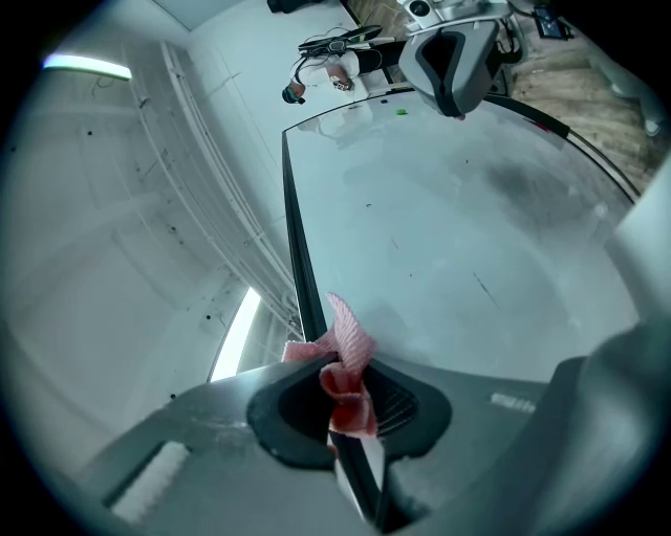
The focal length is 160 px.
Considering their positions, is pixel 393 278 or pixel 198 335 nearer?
pixel 393 278

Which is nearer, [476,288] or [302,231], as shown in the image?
[476,288]

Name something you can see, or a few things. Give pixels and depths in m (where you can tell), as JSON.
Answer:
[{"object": "frame strip", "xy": [298, 236], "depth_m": 0.177}, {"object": "cloth", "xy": [351, 340]}]

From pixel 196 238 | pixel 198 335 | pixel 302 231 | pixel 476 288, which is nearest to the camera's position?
pixel 476 288

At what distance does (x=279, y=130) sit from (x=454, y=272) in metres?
2.74

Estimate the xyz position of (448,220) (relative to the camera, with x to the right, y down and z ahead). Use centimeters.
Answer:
(10.3, -4.9, 13.0)

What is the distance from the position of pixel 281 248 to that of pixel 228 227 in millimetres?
999

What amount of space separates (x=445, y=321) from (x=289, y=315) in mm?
3074

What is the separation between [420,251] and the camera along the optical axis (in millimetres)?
127

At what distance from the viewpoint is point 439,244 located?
12.5 cm

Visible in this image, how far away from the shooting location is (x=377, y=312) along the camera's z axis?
0.12 meters

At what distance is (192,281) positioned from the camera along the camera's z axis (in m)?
1.66

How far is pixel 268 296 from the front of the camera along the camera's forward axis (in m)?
2.56

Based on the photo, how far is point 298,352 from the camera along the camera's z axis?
0.10 m

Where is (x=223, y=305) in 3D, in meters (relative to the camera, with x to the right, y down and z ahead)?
(-1.736, 0.511, 2.031)

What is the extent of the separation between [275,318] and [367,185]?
10.091ft

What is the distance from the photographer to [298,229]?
183 mm

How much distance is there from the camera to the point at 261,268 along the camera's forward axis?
255.7cm
